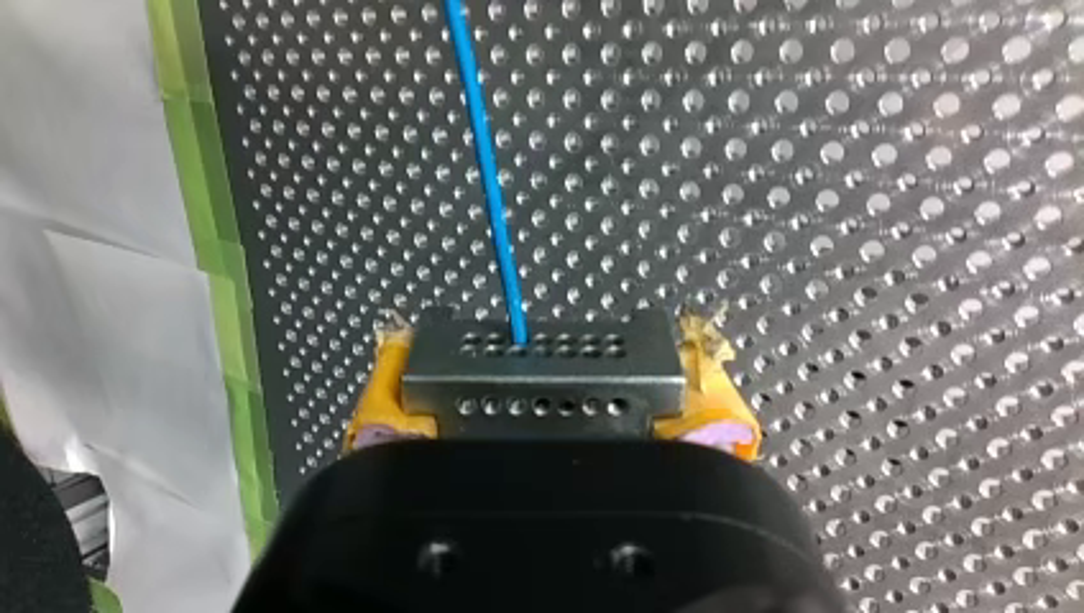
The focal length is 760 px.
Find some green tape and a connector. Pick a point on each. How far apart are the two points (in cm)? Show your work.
Green tape: pixel (210, 192), depth: about 52.2 cm
Connector: pixel (540, 397), depth: about 11.8 cm
Difference across the image: about 24.3 cm
Depth difference = 52.2 - 11.8 = 40.4 cm
Total distance = sqrt(difference across the image^2 + depth difference^2) = sqrt(24.3^2 + 40.4^2) = 47.1 cm
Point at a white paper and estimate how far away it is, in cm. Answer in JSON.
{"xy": [90, 317], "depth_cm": 65.8}
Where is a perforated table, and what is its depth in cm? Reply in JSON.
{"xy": [832, 192], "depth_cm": 32.6}
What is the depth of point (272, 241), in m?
0.507
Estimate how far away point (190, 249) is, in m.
0.555
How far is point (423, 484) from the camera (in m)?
0.084
